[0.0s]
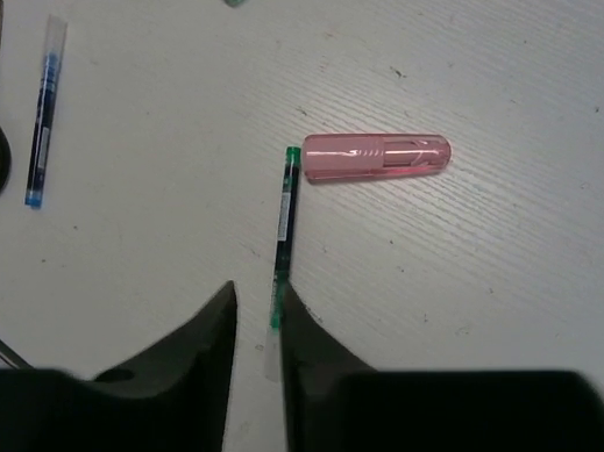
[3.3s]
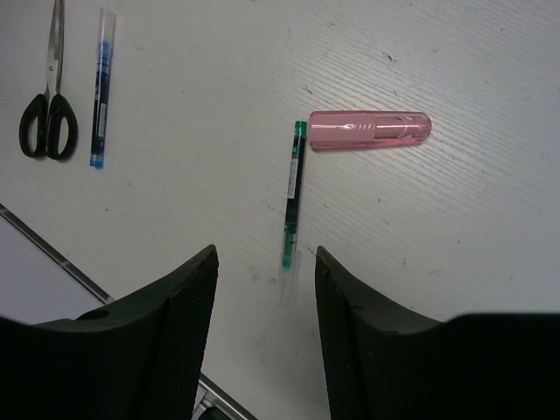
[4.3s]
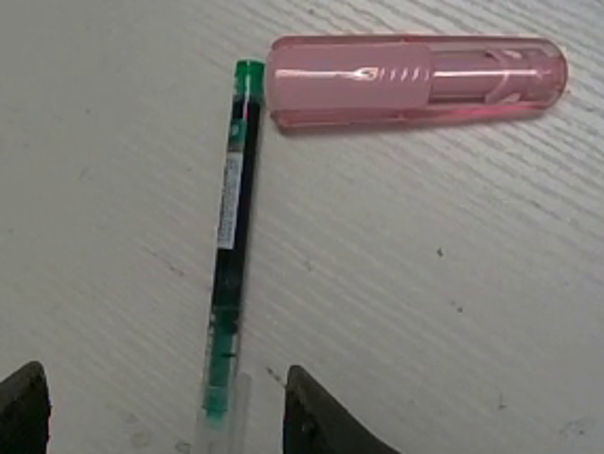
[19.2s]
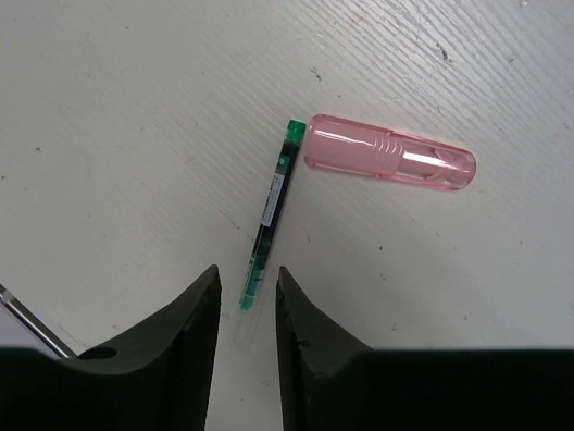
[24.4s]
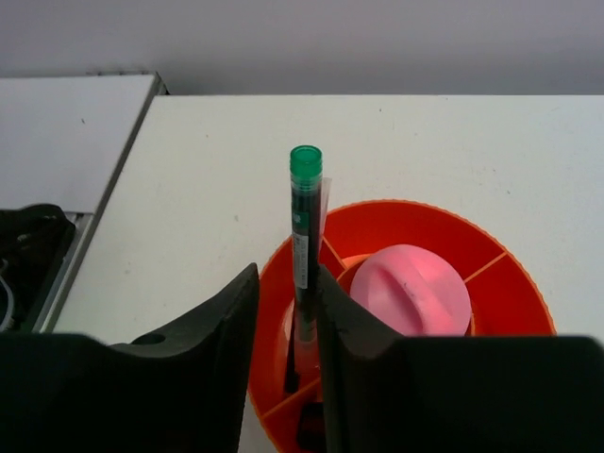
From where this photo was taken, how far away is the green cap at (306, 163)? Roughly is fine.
101 mm

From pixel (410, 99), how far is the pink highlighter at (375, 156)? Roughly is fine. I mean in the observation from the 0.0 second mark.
44 mm

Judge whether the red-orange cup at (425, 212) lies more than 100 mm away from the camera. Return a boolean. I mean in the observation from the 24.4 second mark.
True

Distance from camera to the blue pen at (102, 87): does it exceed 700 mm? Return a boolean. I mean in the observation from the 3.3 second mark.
False

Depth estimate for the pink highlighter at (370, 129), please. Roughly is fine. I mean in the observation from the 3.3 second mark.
240 mm

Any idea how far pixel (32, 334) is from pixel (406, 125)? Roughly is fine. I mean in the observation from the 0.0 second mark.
293 mm

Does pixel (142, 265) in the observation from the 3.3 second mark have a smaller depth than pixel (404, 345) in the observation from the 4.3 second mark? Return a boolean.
False

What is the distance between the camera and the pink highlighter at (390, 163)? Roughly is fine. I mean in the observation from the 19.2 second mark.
215 mm

